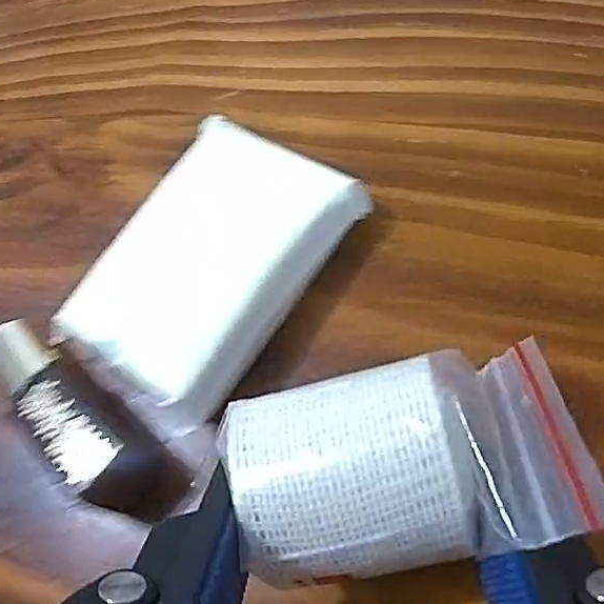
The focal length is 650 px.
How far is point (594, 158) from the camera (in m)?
0.170
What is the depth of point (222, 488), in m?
0.105
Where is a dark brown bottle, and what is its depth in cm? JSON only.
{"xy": [86, 433], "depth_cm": 13.7}
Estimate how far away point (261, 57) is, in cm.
20.8
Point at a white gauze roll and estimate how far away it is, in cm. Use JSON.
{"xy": [355, 475], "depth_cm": 10.3}
